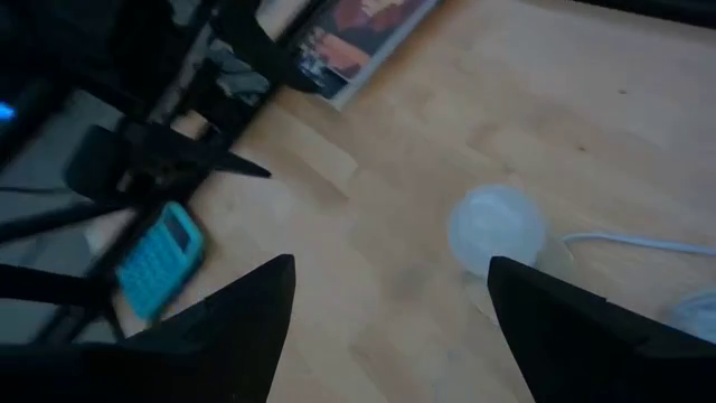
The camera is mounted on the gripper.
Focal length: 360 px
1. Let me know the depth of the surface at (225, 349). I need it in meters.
approximately 0.063 meters
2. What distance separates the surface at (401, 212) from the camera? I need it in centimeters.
approximately 42.1 centimeters
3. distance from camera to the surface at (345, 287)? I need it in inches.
approximately 16.4 inches
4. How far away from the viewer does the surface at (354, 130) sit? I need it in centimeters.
approximately 49.6 centimeters
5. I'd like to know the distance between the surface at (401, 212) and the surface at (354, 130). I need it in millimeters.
approximately 144 millimeters
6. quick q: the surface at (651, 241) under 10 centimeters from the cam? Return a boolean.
false
